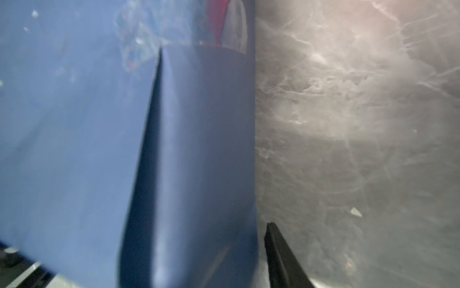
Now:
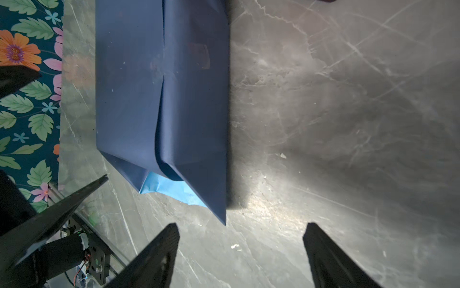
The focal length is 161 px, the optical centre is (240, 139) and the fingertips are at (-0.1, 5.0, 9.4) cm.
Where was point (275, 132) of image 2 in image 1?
[341, 172]
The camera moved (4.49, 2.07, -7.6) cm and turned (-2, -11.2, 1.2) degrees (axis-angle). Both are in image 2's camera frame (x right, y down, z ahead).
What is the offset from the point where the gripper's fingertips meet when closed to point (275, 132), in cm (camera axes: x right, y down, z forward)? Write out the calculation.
Match in image 1: (341, 172)
Lens distortion: small
Corrected for the turn = (341, 172) rotated by (2, 11.2, -1.2) degrees = (392, 168)
Disparity in x = 392 - 275 = 117 px
Pixels from centre = 392 - 240 = 152 px
Depth = (focal length * move right - pixels from centre * move ahead) / disparity = (161 * 4.49 - 152 * (-7.6)) / 117 = (722.89 - (-1155.2)) / 117 = 1878.09 / 117 = 16.1 cm
Right of the camera = (x - centre x) * depth / focal length = (275 - 240) * 16.1 / 161 = 3.5 cm
Down from the camera = (y - centre y) * depth / focal length = (132 - 139) * 16.1 / 161 = -0.7 cm
Offset = (right, down, depth) - fingertips = (3.5, -0.7, 16.1) - (-0.1, 5.0, 9.4) = (3.6, -5.7, 6.7) cm
Between the fingers? no
